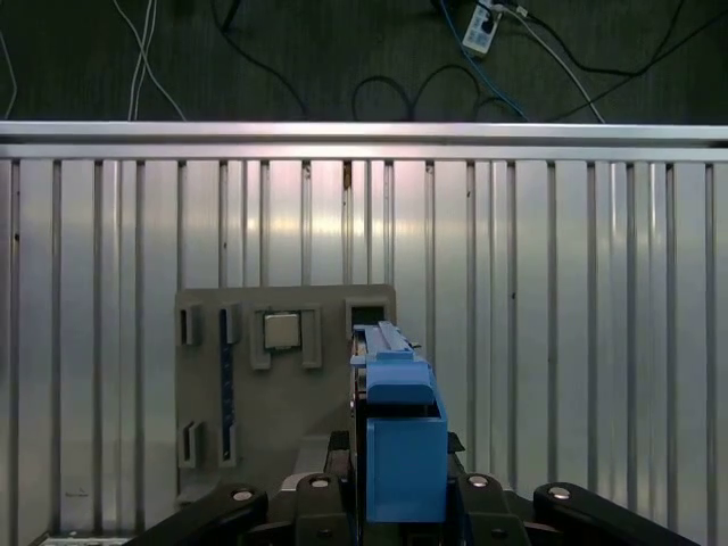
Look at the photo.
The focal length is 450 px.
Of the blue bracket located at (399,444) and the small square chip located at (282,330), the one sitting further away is the small square chip.
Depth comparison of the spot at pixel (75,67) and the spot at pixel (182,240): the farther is the spot at pixel (75,67).
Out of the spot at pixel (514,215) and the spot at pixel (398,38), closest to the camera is the spot at pixel (514,215).
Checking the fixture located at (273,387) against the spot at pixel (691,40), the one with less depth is the fixture located at (273,387).
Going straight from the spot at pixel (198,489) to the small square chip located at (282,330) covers 0.16 meters.
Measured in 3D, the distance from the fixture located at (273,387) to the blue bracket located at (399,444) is 0.33 meters.
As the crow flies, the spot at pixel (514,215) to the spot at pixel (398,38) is 1.04 meters.
